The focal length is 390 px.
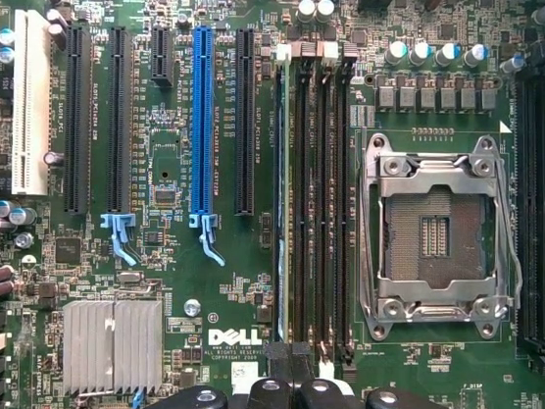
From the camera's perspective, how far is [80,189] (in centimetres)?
18.4

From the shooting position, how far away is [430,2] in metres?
0.20

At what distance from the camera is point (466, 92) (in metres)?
0.20

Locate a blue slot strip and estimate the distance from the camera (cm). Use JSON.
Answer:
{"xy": [200, 122], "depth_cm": 18.7}

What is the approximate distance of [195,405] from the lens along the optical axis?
0.08 metres

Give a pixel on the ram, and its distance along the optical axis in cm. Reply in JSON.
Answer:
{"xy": [281, 211], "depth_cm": 19.1}

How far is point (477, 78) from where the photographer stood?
20.1 cm

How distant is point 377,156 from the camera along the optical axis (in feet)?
0.64

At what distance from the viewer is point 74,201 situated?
0.597ft

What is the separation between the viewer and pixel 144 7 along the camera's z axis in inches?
7.68

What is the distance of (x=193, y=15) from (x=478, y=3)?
150 millimetres

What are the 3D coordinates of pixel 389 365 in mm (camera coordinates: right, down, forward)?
(60, 82, 196)

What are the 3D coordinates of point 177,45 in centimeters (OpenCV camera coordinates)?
(-4.8, -8.1, 19.5)

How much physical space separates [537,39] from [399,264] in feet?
0.46

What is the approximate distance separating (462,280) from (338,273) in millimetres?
63

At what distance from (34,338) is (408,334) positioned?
0.616ft
